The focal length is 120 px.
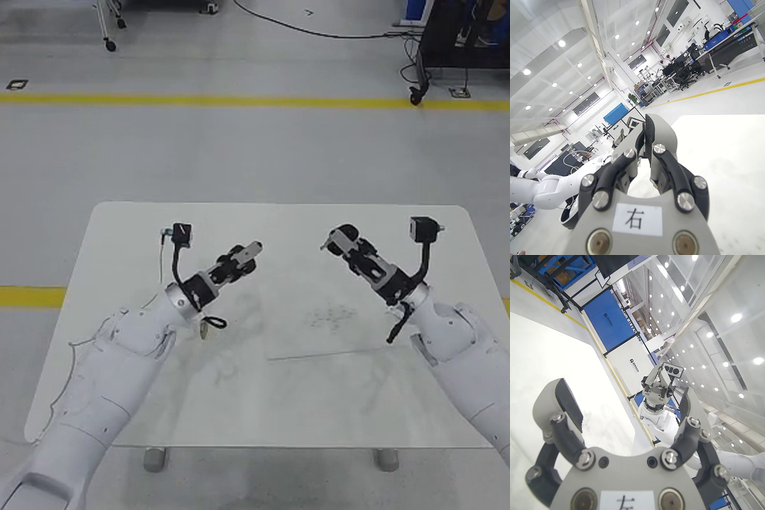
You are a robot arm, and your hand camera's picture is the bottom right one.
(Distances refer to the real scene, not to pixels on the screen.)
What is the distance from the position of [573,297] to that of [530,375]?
3.22 metres

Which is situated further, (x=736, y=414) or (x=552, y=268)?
(x=736, y=414)

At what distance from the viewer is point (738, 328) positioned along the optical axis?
462.1 cm

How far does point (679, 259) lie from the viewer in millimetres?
4756

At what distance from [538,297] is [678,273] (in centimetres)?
618.5

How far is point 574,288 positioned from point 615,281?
1.06 meters

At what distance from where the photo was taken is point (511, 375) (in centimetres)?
18.8

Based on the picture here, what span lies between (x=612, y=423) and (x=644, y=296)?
347.95 inches

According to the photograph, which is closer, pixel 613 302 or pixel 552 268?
pixel 552 268

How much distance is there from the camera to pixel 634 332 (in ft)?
10.21

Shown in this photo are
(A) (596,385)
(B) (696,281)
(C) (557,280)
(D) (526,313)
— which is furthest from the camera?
(B) (696,281)

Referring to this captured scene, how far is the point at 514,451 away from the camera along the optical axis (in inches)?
5.79

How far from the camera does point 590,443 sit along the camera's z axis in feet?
1.00

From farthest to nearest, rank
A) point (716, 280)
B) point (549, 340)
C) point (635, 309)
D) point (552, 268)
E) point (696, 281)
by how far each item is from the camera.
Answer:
point (635, 309) → point (696, 281) → point (716, 280) → point (552, 268) → point (549, 340)

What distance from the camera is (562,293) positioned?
7.647ft

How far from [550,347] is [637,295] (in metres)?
8.82

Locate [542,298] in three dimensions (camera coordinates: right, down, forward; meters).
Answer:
(-1.470, -1.312, 1.591)

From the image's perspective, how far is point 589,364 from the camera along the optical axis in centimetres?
52.3

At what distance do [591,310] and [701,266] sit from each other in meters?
4.67

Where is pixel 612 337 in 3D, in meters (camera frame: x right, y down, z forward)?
(-0.707, -1.257, 3.190)

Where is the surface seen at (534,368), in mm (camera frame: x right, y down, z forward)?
(-235, -31, 242)

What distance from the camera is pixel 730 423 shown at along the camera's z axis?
6.47 meters

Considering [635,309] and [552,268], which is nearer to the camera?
[552,268]
